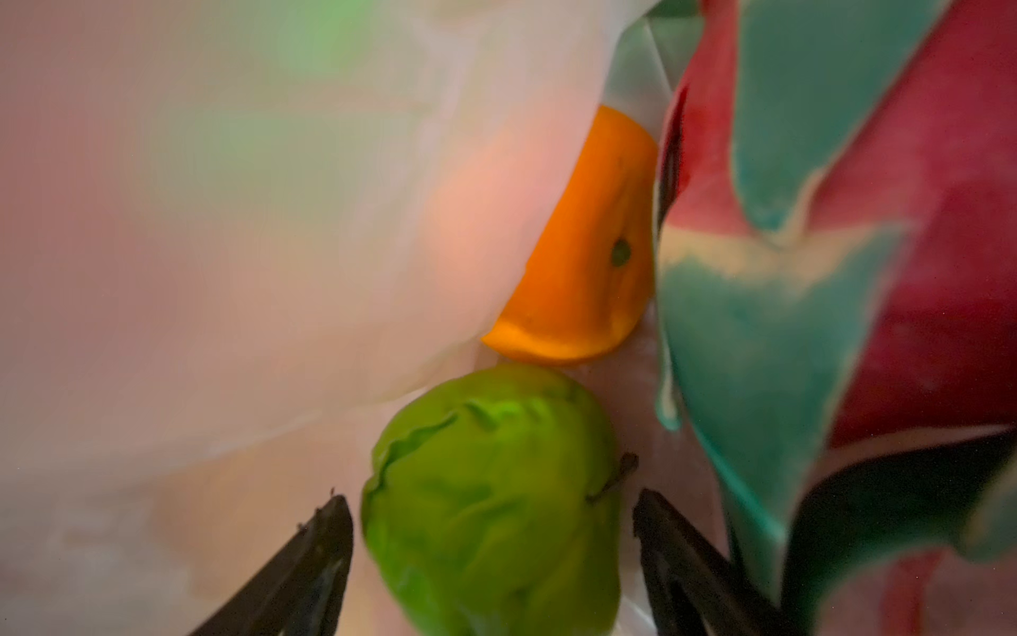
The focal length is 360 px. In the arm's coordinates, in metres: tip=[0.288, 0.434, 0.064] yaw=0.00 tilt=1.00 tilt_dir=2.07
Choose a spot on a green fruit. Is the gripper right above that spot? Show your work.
Green fruit: pixel (492, 546)
Where the gripper would land: (492, 511)
Offset right in the picture: about 0.012 m
Offset up in the picture: about -0.004 m
Picture right, in the arm's axes = (cos(yaw), sin(yaw)) = (cos(0.00), sin(0.00)) = (1.000, 0.000)
Picture up, in the arm's axes = (-sin(yaw), cos(yaw)) = (0.000, 1.000)
Move = offset right * picture right + offset up * picture up = 0.012 * (1.000, 0.000) + (-0.004) * (0.000, 1.000) = (0.012, -0.004) m
New position = tip + move = (0.288, 0.434) + (0.012, -0.004) = (0.300, 0.430) m
Length of the move = sqrt(0.012^2 + (-0.004)^2) = 0.013 m
Lined up (within 0.02 m)? 0.013 < 0.02, so yes
